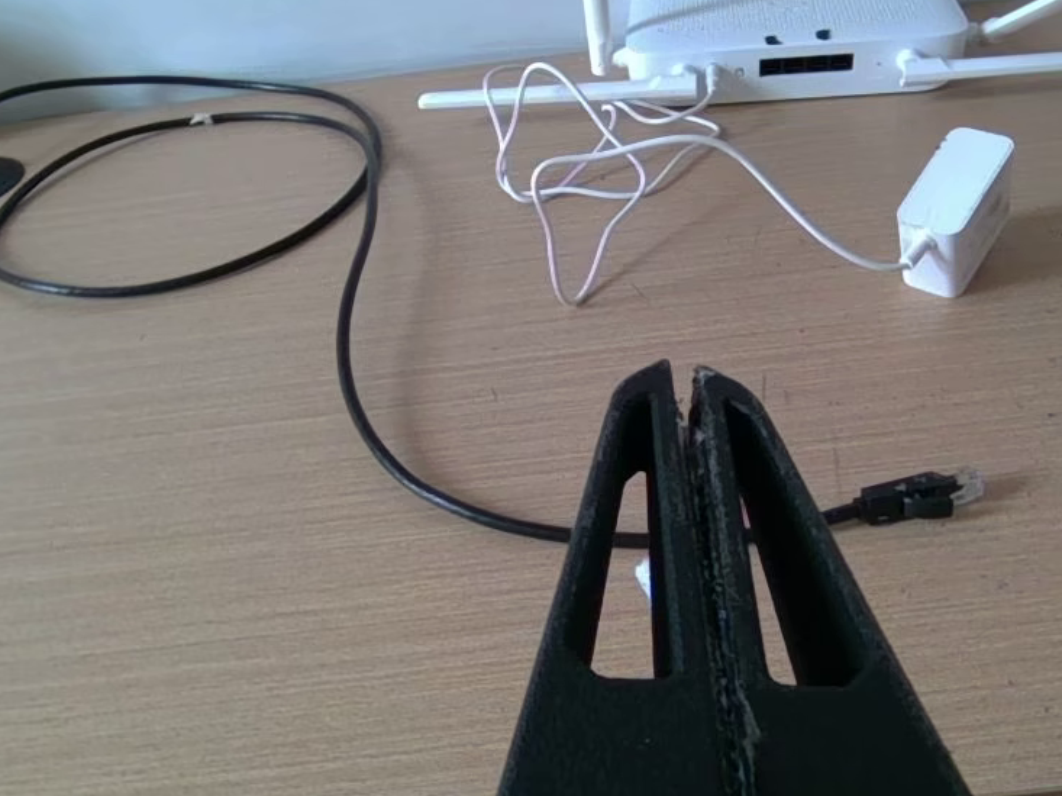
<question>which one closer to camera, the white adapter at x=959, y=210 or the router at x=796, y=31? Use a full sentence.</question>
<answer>Of the white adapter at x=959, y=210 and the router at x=796, y=31, the one in front from the camera's view is the white adapter.</answer>
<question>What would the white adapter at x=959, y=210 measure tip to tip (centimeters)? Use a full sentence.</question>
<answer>The longest side of the white adapter at x=959, y=210 is approximately 7.3 cm.</answer>
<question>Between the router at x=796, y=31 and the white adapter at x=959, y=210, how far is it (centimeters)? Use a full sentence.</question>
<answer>Between the white adapter at x=959, y=210 and the router at x=796, y=31, the distance is 23.2 cm.</answer>
